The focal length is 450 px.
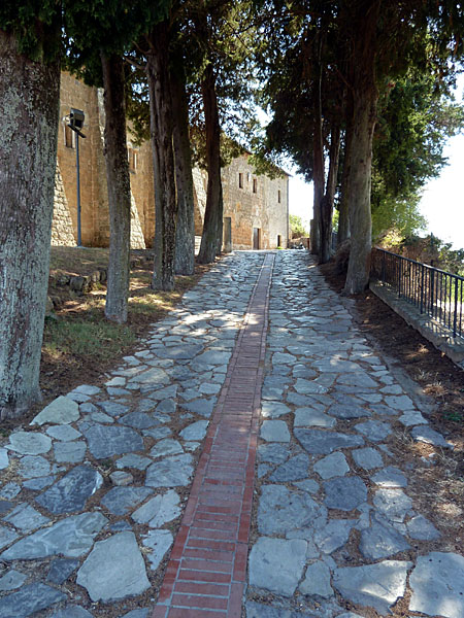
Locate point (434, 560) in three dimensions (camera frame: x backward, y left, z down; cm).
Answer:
(-245, -110, 137)

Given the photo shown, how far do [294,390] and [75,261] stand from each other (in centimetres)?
712

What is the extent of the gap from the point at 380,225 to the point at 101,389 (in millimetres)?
23832

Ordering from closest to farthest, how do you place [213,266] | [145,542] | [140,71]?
[145,542] < [140,71] < [213,266]

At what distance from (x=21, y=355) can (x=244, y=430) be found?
209 centimetres

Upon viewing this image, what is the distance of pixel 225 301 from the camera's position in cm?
978

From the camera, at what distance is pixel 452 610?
2.14 metres

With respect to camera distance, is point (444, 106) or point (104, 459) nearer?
point (104, 459)

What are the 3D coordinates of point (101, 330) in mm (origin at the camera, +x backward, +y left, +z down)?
(-6535, 1884, 305)

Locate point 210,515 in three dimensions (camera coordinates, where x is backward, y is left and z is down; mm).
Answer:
(-2865, 134, 1309)

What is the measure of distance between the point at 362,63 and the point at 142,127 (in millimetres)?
7523

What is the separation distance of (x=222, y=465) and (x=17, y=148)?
3.06 m

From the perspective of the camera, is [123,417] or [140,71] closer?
[123,417]

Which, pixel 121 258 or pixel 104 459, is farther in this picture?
pixel 121 258

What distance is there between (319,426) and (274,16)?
380 inches

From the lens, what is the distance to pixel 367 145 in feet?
29.2

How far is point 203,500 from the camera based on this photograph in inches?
119

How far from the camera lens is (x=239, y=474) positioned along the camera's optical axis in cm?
330

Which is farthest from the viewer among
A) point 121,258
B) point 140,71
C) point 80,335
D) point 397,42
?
point 140,71

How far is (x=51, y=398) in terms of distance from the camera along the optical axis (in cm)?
439

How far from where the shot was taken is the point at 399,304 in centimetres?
738

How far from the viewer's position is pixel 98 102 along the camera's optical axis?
58.2 ft

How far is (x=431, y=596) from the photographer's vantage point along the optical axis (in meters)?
2.22
